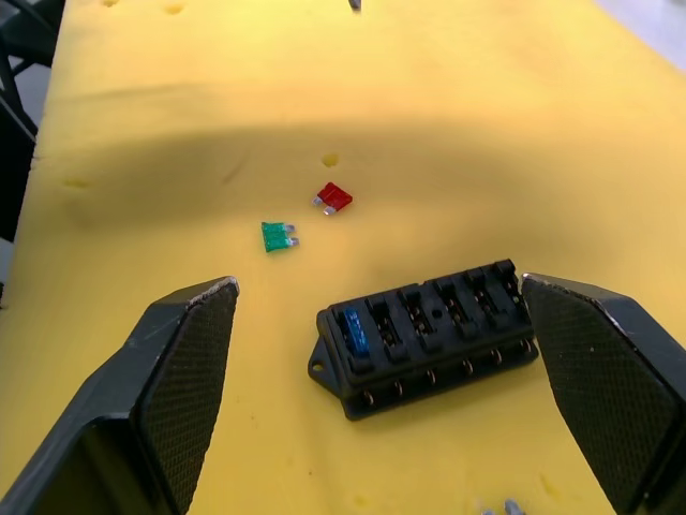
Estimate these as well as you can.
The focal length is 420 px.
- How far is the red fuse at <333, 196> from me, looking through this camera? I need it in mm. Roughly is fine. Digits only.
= 259
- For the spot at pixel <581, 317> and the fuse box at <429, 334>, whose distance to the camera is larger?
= fuse box at <429, 334>
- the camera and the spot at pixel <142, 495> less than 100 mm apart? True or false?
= true
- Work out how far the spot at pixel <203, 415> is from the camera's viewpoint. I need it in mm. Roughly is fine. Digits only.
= 79
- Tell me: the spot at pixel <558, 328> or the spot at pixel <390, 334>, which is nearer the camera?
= spot at pixel <558, 328>
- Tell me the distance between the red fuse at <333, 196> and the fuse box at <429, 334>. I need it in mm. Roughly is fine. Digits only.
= 112
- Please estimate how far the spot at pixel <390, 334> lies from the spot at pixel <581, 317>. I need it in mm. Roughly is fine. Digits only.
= 111
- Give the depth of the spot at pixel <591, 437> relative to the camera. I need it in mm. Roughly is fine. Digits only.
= 76
